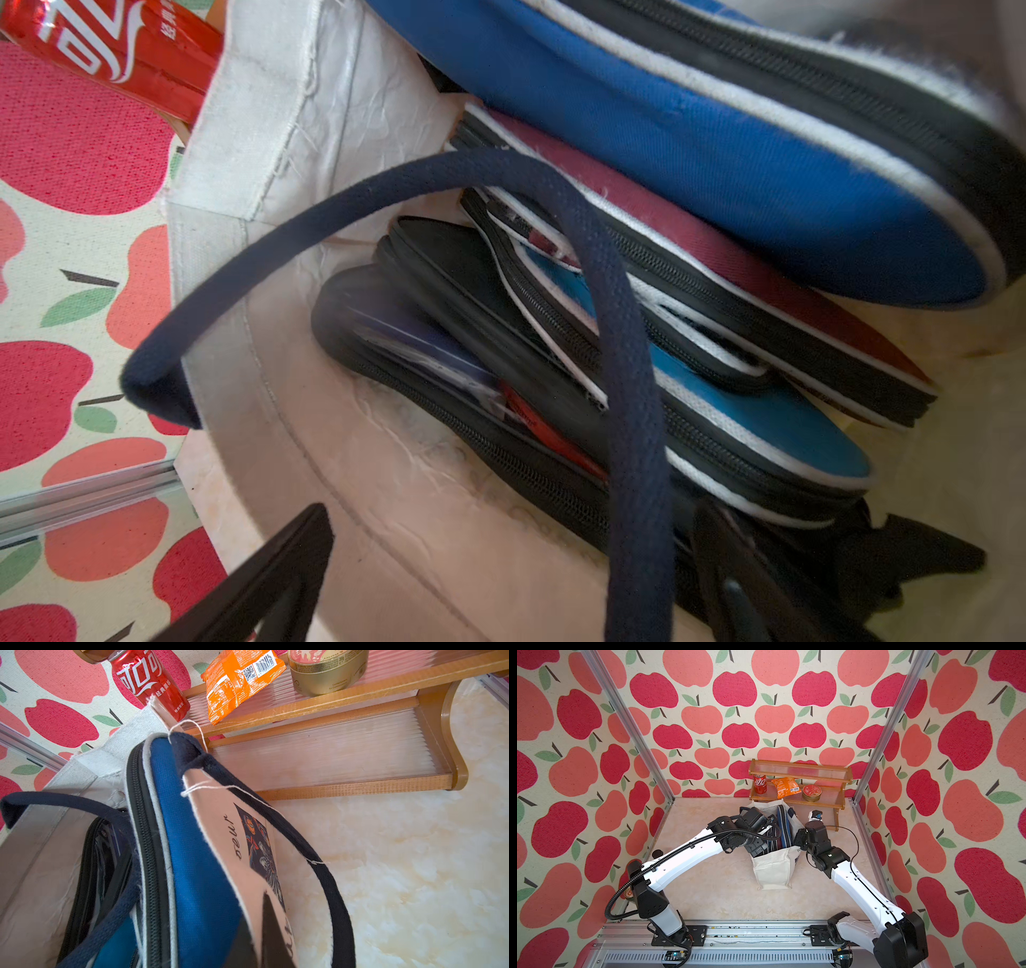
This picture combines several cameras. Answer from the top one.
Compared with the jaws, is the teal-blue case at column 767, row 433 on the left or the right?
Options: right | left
right
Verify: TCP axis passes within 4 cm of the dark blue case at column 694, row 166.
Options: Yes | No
No
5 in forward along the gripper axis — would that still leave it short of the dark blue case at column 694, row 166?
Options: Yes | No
No
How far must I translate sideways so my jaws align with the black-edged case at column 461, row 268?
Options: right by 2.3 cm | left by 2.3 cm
left by 2.3 cm
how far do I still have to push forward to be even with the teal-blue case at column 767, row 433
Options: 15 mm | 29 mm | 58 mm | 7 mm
29 mm
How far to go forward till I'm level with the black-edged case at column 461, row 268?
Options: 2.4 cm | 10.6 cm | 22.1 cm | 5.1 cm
10.6 cm
